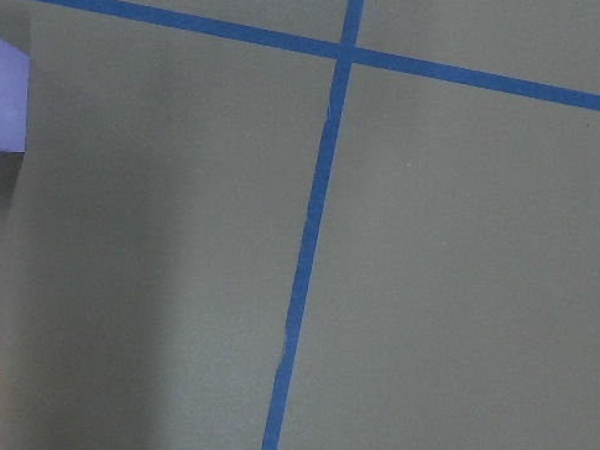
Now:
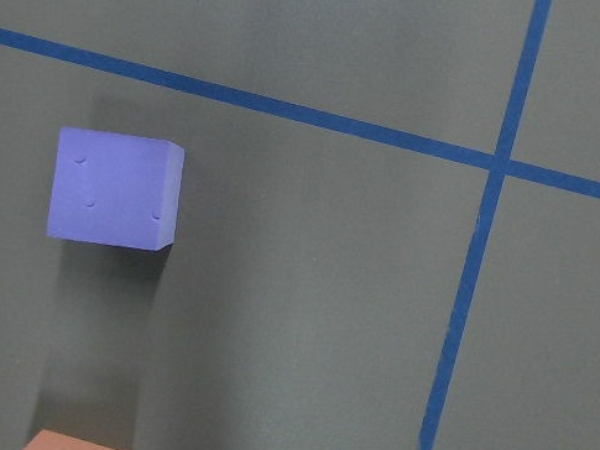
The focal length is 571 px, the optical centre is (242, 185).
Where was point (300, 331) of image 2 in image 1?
[160, 233]
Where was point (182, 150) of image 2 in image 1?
[21, 53]
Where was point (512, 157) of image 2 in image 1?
[357, 45]
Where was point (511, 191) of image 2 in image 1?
[358, 77]
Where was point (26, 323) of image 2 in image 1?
out of view
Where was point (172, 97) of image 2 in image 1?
[12, 4]
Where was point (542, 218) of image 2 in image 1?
[390, 103]
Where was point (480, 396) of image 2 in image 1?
[342, 282]
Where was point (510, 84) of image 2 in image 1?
out of view
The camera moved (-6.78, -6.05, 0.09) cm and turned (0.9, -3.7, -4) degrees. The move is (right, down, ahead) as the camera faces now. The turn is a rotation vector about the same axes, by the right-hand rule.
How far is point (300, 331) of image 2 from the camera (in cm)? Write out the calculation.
In image 1: (160, 233)
Lens distortion: small
Without the rotation = (160, 233) rotated by (-0.9, 3.7, 4) degrees = (194, 237)
Shift in x = 194 − 300 = -106 px
Pixels from centre = 194 − 242 = -48 px
Depth = (focal length × move right − pixels from centre × move ahead) ÷ shift = (571 × (-6.78) − (-48) × 0.09) ÷ (-106) = (-3871.38 − (-4.32)) ÷ (-106) = -3867.06 ÷ (-106) = 36.5 cm
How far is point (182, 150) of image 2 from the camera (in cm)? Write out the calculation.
In image 1: (21, 53)
Lens distortion: small
Without the rotation = (21, 53) rotated by (-0.9, 3.7, 4) degrees = (72, 52)
Shift in x = 72 − 182 = -110 px
Pixels from centre = 72 − 242 = -170 px
Depth = (focal length × move right − pixels from centre × move ahead) ÷ shift = (571 × (-6.78) − (-170) × 0.09) ÷ (-110) = (-3871.38 − (-15.3)) ÷ (-110) = -3856.08 ÷ (-110) = 35.1 cm
